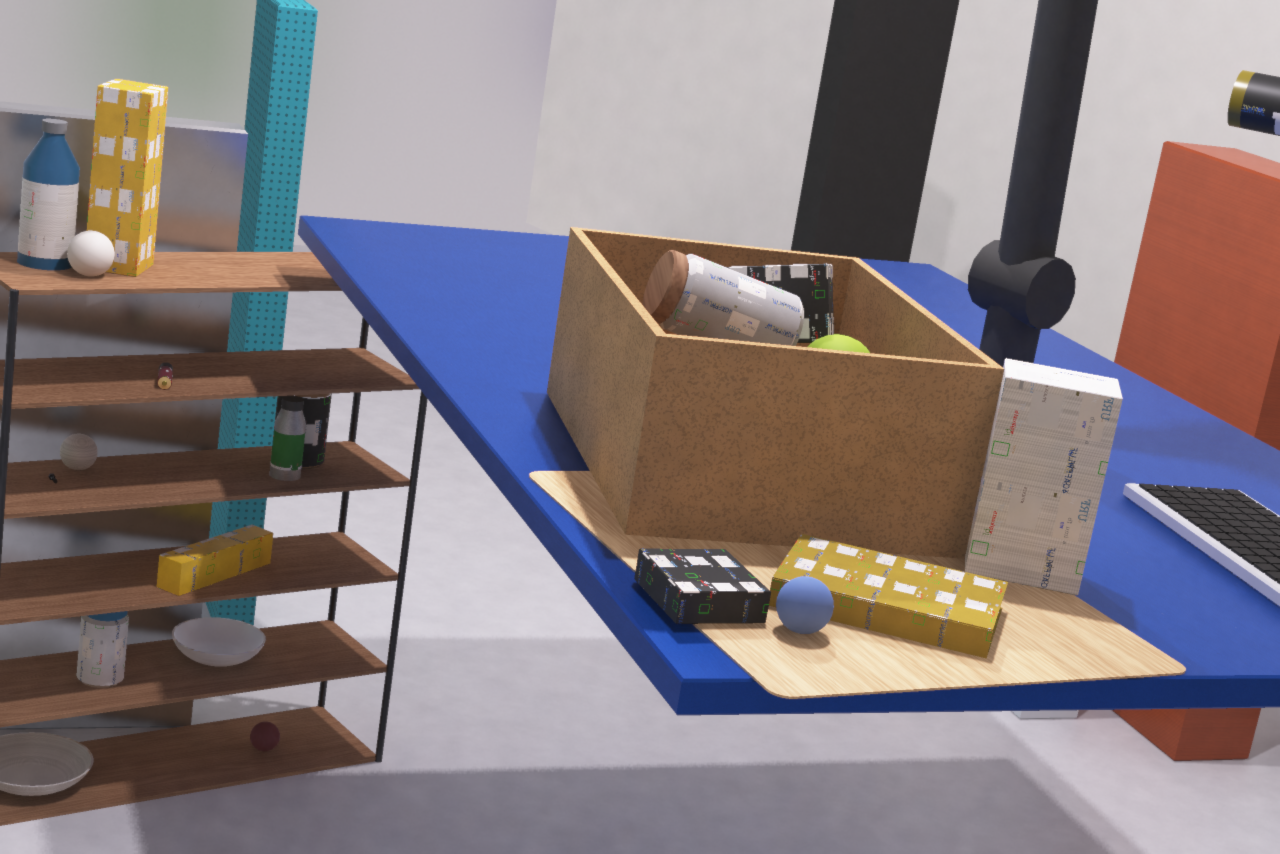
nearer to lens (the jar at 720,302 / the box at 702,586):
box
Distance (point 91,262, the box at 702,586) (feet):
4.2
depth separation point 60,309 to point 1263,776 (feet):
2.2
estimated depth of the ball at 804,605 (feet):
4.9
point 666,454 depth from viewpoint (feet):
5.4
